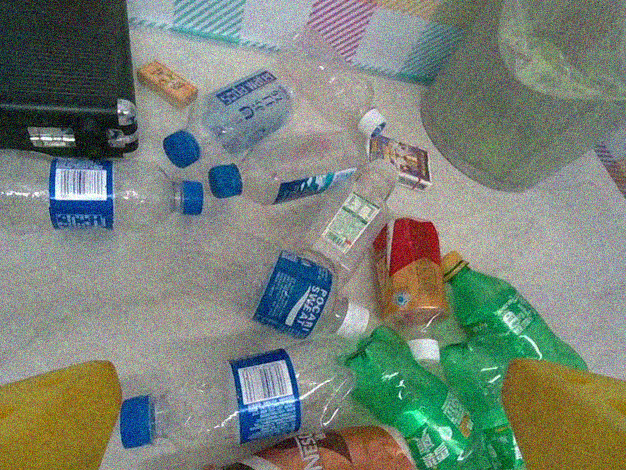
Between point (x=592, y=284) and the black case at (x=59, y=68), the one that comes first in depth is the black case at (x=59, y=68).
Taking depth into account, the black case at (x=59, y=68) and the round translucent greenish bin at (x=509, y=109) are 45.3 centimeters apart.
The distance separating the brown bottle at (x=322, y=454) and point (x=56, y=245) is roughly 25.8 centimeters.
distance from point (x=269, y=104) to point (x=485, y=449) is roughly 35.8 centimeters
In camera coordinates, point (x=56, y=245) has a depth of 30.9 centimeters.
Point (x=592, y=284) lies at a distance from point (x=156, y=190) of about 54.1 centimeters.
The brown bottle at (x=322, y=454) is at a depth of 24.4 centimeters.
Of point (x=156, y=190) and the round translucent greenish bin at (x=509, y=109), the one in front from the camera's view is point (x=156, y=190).
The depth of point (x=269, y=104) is 39.1 centimeters.
